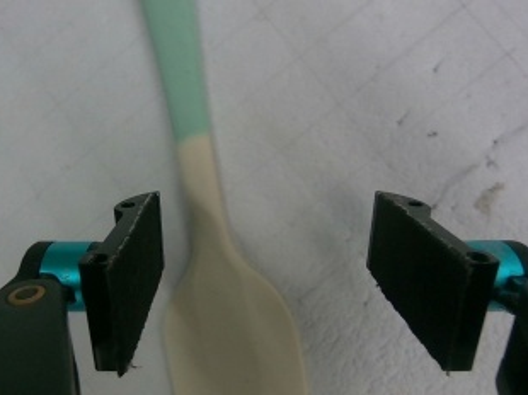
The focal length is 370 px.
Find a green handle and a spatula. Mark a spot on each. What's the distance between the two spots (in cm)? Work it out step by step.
Green handle: pixel (179, 55), depth ≈ 12.1 cm
Spatula: pixel (232, 336), depth ≈ 11.6 cm
Offset in the image plane ≈ 9.2 cm
Depth offset = 12.1 − 11.6 = 0.5 cm
Straight-line distance = √(offset in the image plane² + depth offset²) = √(9.2² + 0.5²) = 9.2 cm
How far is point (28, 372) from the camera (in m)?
0.048
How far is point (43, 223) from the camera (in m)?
0.124
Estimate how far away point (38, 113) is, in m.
0.125
